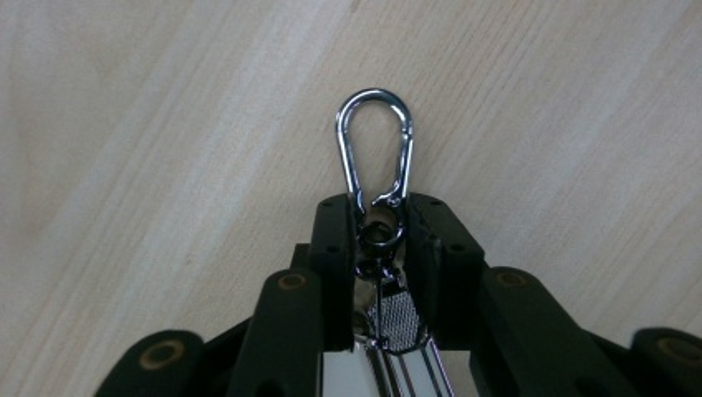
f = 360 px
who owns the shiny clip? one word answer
Unknown
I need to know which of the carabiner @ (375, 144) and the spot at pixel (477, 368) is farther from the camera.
carabiner @ (375, 144)
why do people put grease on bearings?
Grease cuts friction and wear between the moving parts and helps keep out dirt and moisture.
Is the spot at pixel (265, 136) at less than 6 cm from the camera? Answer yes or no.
no
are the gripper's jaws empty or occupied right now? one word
Occupied
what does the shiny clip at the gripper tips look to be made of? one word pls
Metal
